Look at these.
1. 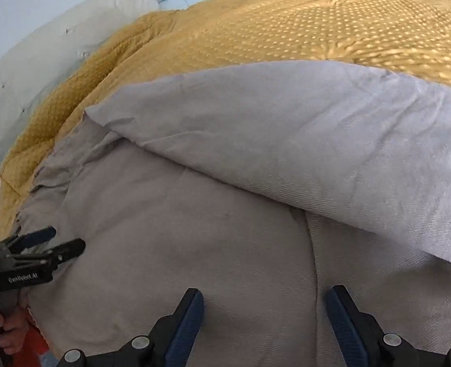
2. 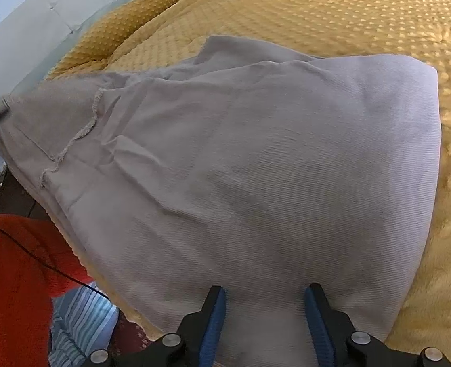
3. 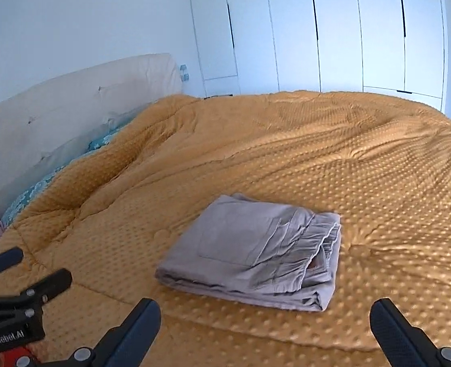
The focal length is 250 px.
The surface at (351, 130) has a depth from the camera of 76 cm.
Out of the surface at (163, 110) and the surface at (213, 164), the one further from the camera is the surface at (163, 110).
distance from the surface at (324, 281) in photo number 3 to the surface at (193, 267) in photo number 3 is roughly 18 cm
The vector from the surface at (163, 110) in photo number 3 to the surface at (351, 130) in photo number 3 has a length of 82 cm.
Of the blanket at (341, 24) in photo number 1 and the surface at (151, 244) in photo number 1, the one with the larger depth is the blanket at (341, 24) in photo number 1.
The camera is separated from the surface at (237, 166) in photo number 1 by 16 cm.
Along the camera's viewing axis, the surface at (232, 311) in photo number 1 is 12 cm out.
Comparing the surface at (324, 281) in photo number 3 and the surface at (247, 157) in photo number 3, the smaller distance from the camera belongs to the surface at (324, 281) in photo number 3.
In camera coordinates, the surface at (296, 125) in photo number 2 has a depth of 15 cm.
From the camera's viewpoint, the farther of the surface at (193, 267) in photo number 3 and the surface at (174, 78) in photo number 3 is the surface at (174, 78) in photo number 3.
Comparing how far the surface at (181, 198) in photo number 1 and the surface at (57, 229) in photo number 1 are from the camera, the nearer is the surface at (181, 198) in photo number 1.
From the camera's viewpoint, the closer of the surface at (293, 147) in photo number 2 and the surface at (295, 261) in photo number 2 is the surface at (295, 261) in photo number 2.
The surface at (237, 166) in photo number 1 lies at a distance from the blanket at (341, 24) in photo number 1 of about 36 cm.
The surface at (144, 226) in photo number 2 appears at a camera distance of 16 cm.
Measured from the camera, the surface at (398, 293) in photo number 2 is 8 cm away.
